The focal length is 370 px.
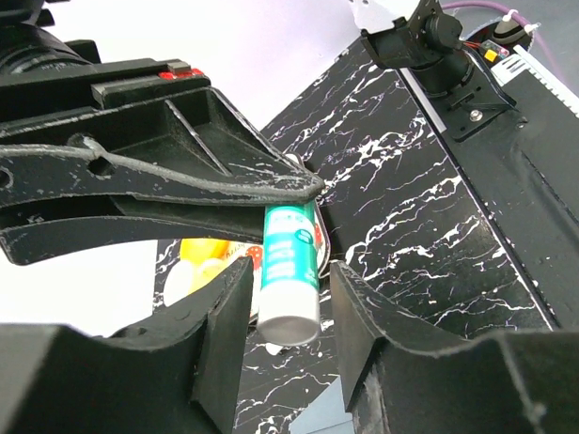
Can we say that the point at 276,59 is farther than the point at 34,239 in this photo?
Yes

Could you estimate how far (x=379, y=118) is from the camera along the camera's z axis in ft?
1.867

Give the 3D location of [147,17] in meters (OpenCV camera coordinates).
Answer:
(-0.255, -0.358, 0.659)

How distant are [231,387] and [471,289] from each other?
1.101 ft

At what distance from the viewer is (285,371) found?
1.670 ft

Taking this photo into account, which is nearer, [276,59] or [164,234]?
[164,234]

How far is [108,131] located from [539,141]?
41.8cm

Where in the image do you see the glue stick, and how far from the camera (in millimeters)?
(290, 265), 115 millimeters

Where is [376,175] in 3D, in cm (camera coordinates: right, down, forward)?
(12.6, -6.1, 53.1)

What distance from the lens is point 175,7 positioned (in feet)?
2.149

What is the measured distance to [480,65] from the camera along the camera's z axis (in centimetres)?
46.2

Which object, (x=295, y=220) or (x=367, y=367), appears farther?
(x=295, y=220)

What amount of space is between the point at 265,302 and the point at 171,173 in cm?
6.0

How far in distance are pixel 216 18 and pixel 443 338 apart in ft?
2.425

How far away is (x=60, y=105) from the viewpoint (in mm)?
147

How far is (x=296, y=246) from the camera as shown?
121mm

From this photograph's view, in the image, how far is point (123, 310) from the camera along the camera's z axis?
830 millimetres

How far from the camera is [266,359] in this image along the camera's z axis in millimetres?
541
